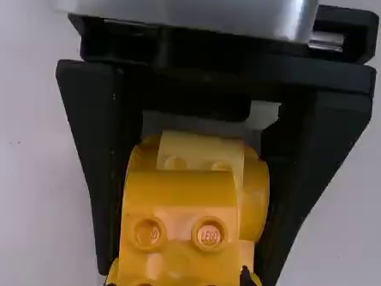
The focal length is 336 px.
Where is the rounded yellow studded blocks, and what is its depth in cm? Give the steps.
Position in the image: (179, 202)
Edge pixels: (119, 249), (241, 271)
Apparent span = sqrt((241 - 119)^2 + (271 - 249)^2) = 124 px
True span: about 3.2 cm
Depth = focal length * true span / apparent span = 336 * 3.2 / 124 = 8.7 cm
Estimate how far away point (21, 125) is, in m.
0.164
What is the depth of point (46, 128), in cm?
16.4
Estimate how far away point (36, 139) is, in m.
0.162
